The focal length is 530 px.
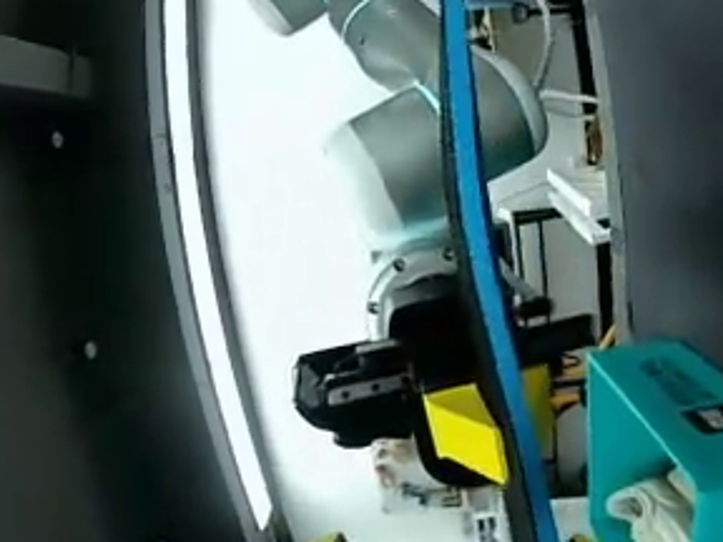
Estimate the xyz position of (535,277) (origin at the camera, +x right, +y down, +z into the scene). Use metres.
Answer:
(1.048, 0.027, 3.085)

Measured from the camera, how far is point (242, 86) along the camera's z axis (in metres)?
3.174

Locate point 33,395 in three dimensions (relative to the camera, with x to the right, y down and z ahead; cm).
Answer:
(-183.3, 59.3, 245.8)

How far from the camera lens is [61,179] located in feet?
9.574

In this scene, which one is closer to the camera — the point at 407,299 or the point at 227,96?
the point at 407,299

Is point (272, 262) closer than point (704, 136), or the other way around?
point (704, 136)

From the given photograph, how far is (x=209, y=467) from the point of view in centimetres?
325.1

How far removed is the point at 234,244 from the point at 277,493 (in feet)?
5.973

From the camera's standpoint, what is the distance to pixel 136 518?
9.950ft

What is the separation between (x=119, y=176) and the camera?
302.4 cm

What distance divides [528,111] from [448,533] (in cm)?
370.4

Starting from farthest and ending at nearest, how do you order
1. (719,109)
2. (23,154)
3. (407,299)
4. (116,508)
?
(116,508) → (23,154) → (719,109) → (407,299)

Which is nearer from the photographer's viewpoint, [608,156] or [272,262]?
[608,156]

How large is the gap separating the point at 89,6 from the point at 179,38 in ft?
2.452

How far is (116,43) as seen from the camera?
2.906m

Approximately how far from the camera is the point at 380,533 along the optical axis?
3567 mm

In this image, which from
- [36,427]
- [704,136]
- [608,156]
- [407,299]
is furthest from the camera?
[36,427]

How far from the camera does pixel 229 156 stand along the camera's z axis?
326.3 cm

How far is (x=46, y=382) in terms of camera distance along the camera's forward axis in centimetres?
257.5

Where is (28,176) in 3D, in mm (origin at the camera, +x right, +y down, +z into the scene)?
(-1966, -601, 2636)

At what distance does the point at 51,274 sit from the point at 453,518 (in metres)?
3.114

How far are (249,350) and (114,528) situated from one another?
4.901 ft

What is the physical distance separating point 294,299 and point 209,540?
5.965 ft
